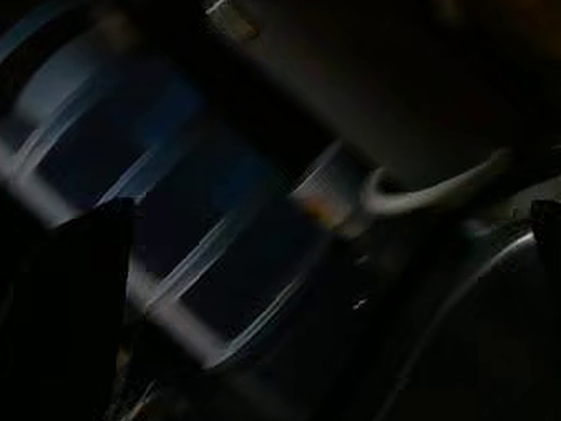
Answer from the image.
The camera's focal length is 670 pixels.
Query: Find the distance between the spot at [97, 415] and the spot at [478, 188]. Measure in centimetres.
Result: 41.5cm.
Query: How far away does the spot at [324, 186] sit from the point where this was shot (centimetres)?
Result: 64.2cm.
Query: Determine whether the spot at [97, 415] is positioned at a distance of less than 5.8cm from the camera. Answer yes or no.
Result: No.
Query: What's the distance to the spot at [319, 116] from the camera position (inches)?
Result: 18.9in.
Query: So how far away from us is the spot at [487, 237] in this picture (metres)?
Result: 0.467m.
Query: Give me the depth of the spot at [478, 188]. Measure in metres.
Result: 0.470m.
